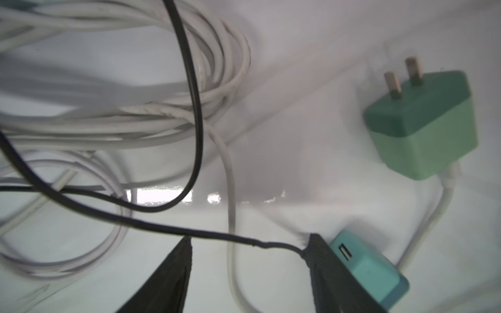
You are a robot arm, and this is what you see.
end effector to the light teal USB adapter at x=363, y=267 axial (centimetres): 1.1
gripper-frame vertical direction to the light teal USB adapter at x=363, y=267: down
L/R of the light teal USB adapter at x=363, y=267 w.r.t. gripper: right
